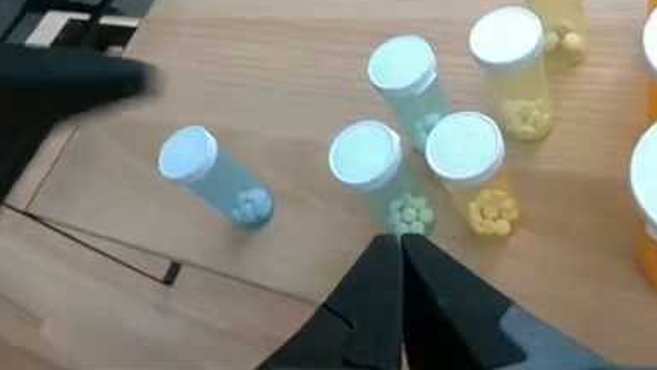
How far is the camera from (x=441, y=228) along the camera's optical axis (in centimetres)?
24.4

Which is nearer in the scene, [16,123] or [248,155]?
[16,123]

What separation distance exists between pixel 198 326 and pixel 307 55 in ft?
0.803

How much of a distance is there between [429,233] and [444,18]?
0.412 ft

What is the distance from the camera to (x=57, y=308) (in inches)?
20.93

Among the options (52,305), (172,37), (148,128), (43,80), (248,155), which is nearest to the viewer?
(43,80)

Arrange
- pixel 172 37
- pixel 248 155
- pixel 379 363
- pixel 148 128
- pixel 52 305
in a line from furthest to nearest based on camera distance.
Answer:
1. pixel 52 305
2. pixel 172 37
3. pixel 148 128
4. pixel 248 155
5. pixel 379 363

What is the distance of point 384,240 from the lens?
102mm

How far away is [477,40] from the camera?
0.674ft

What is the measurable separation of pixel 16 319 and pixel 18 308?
11mm

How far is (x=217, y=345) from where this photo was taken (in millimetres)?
440

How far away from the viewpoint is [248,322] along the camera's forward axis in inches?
17.20

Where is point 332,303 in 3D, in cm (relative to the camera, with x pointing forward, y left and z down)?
(7.5, -0.1, 1.6)

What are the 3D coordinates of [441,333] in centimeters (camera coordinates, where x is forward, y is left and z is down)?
(7.3, -1.5, 1.9)

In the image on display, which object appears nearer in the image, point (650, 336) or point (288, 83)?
point (650, 336)

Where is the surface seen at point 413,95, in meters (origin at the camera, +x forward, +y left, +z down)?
(0.217, -0.034, -0.035)

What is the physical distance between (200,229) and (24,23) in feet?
9.311

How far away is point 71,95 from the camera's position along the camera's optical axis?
0.432 ft

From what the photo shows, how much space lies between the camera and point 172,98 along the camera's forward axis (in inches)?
14.29

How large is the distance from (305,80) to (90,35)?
0.494 meters

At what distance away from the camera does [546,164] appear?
0.237 meters

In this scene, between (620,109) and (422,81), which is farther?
(620,109)

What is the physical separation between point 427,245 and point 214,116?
10.25 inches
